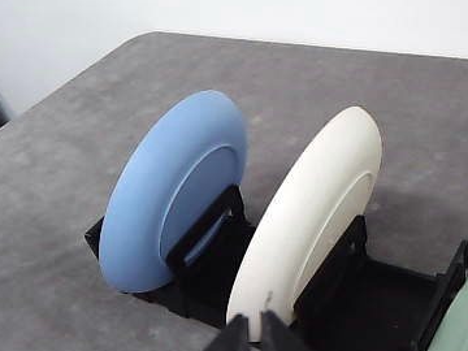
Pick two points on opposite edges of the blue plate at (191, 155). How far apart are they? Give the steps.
Physical size: about 18.5 cm
Edge pixels: (107, 280), (231, 103)
Apparent size = sqrt((231 - 107)^2 + (280 - 103)^2) = 216 px
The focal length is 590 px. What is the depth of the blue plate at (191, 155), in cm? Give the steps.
Depth = focal length * physical size / apparent size = 590 * 18.5 / 216 = 50.5 cm
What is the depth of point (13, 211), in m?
0.764
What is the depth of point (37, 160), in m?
0.849
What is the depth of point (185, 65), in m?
0.968
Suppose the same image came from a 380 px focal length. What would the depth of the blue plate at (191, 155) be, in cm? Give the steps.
Depth = focal length * physical size / apparent size = 380 * 18.5 / 216 = 32.5 cm
